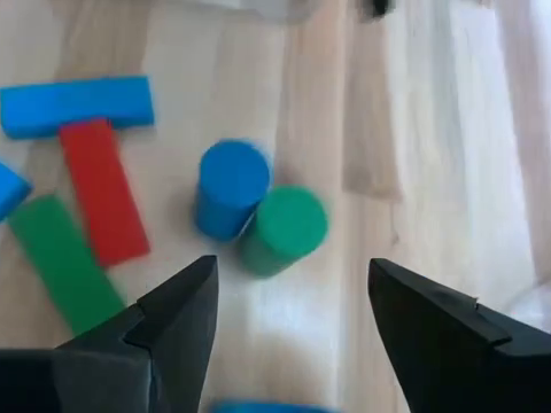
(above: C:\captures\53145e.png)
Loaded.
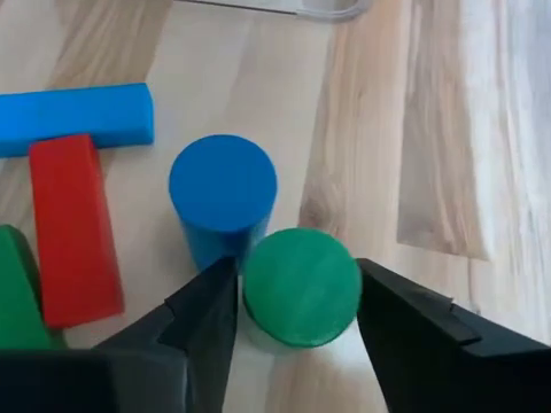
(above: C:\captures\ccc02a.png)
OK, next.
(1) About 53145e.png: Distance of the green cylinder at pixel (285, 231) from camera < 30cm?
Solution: Yes.
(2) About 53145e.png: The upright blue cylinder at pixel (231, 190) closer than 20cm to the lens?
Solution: Yes.
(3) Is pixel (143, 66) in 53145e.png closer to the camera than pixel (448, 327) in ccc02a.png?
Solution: No.
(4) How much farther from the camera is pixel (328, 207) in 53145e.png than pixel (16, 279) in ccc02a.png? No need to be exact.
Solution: 9cm.
